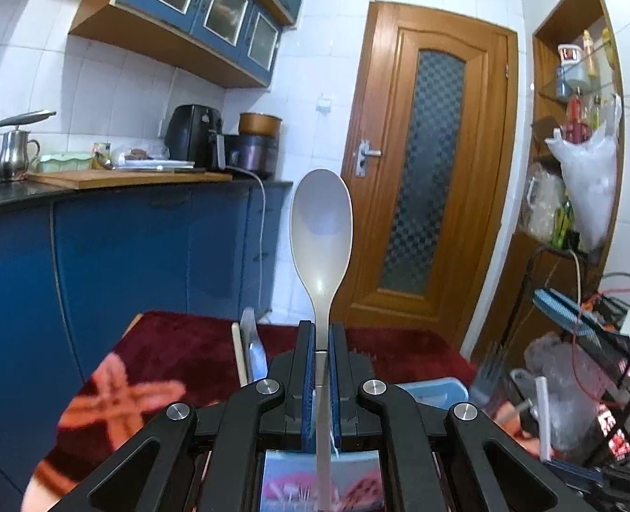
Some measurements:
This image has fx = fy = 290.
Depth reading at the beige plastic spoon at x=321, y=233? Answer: 126 mm.
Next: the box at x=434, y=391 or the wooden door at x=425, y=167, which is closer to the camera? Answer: The box.
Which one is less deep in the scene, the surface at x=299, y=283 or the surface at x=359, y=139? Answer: The surface at x=359, y=139.
